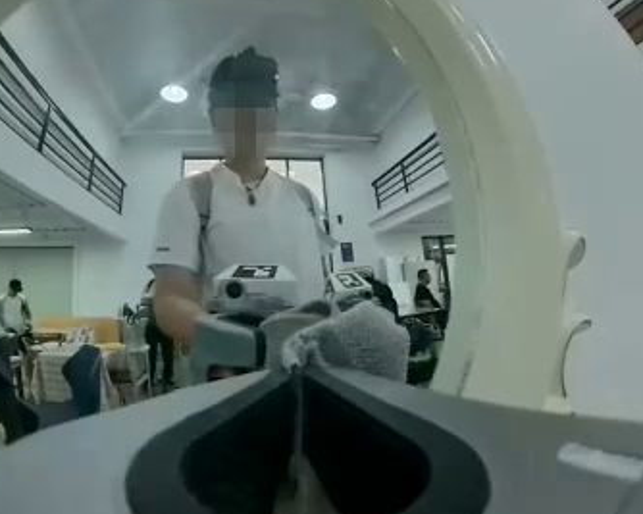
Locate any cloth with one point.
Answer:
(351, 335)
